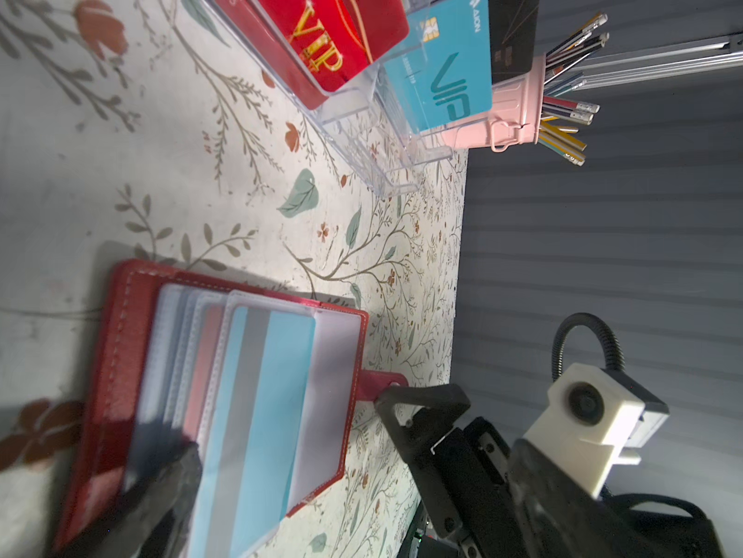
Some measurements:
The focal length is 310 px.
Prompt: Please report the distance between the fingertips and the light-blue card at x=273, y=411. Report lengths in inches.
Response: 1.9 inches

